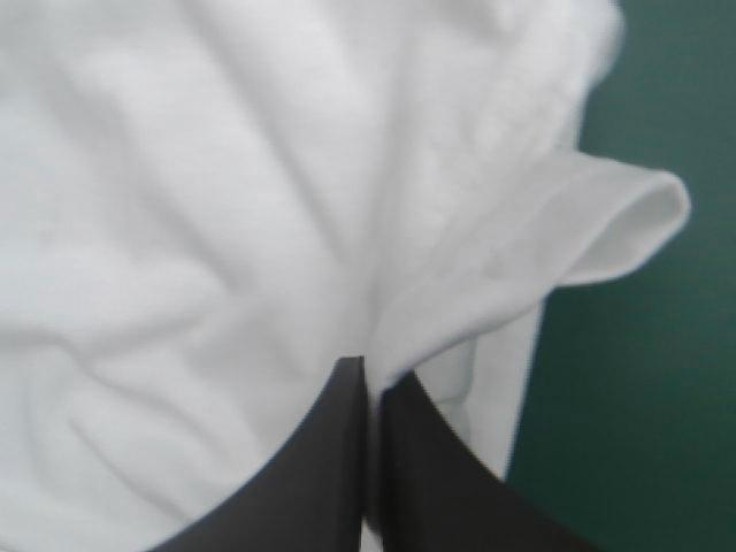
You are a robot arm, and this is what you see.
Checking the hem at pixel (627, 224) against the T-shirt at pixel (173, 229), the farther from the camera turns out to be the T-shirt.
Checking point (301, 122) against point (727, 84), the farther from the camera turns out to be point (301, 122).
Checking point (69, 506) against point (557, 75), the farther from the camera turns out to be point (69, 506).
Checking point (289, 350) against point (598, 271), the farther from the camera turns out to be point (289, 350).
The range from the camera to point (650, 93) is 15cm.
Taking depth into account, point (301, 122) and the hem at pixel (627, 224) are 9cm apart.
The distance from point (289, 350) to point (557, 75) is 11cm.
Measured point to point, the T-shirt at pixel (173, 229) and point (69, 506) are 13cm apart.
